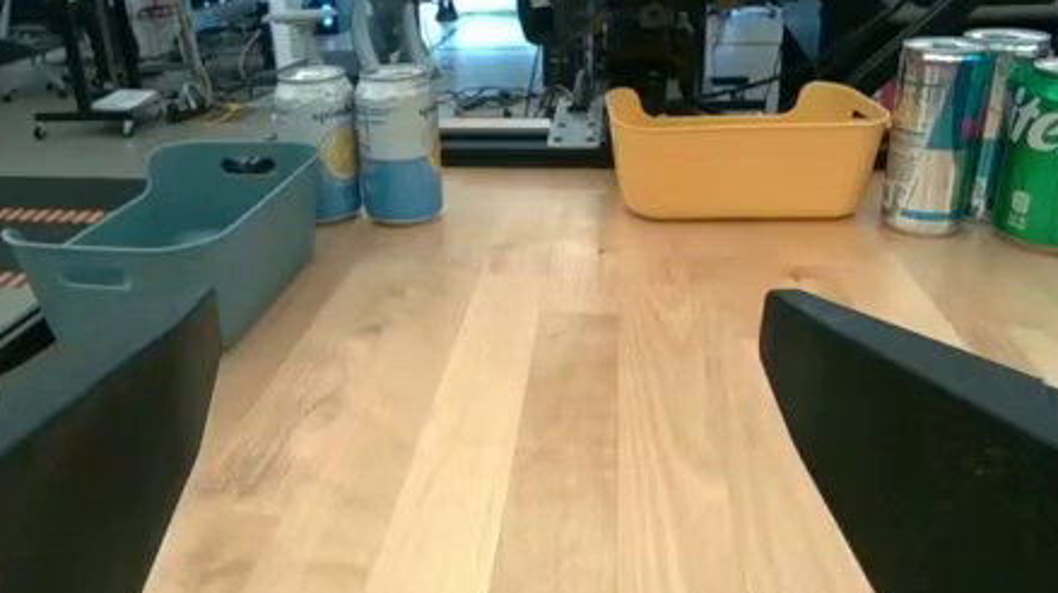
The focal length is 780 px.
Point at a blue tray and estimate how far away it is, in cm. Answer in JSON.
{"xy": [242, 232], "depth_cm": 45.7}
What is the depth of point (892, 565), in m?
0.08
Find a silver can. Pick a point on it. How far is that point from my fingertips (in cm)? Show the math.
Where the fingertips would meet: at (510, 319), depth ≈ 11.0 cm
Silver can: at (312, 107), depth ≈ 62.0 cm
Forward = object depth − fingertip depth = 62.0 − 11.0 = 51.0 cm
Right of the fingertips ≈ -11.0 cm
Down from the fingertips ≈ -7.9 cm
Straight-line distance = √(forward² + right² + down²) = √(51.0² + (-11.0)² + (-7.9)²) = 52.8 cm
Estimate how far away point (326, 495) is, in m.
0.35
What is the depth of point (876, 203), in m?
0.63
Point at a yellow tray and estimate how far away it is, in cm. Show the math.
Pixel: (782, 165)
Edge pixels: (615, 150), (876, 150)
Apparent size = 876 − 615 = 261 px
Actual size ≈ 18.8 cm
Depth = focal length × actual size ÷ apparent size = 780 × 18.8 ÷ 261 = 56.2 cm
